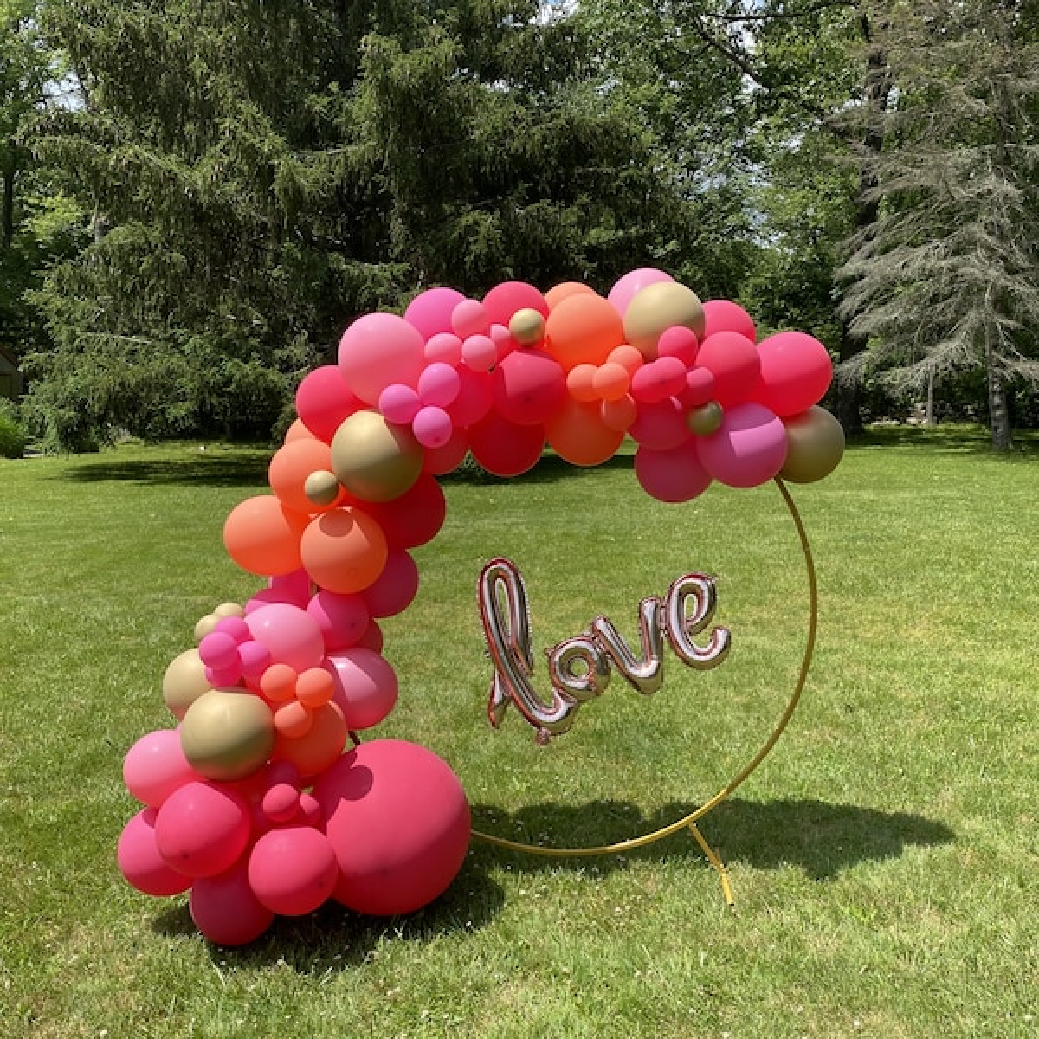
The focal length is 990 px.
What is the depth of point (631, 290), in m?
4.004
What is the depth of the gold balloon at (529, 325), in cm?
369.1
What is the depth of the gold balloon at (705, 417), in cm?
371.7
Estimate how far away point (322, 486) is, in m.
3.605
